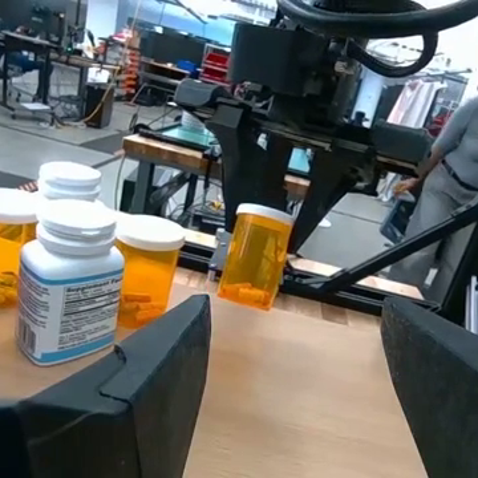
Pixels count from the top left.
How long is the bottle at (x=72, y=260)? A rough figure will do. -> 0.09m
Report the depth value at the bottle at (x=72, y=260). A rough figure will do. -> 0.22m
